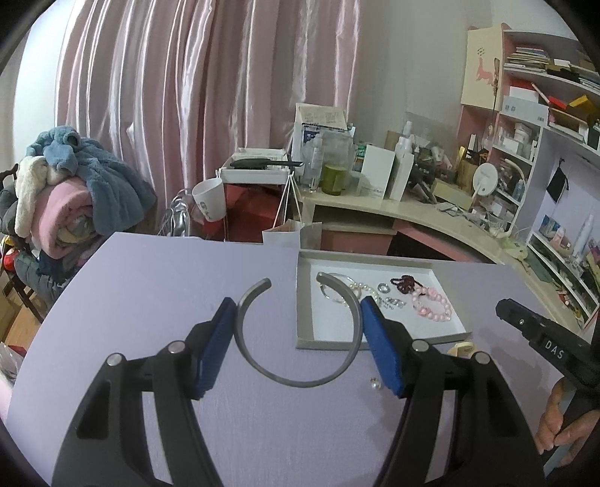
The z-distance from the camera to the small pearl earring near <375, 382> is 24.5 cm.
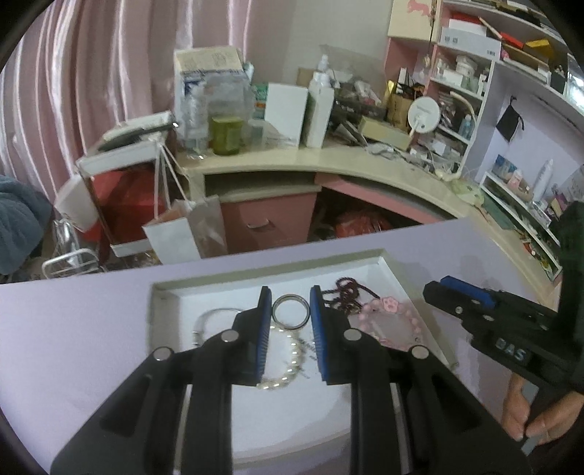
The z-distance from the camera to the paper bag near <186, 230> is 45.3 cm.
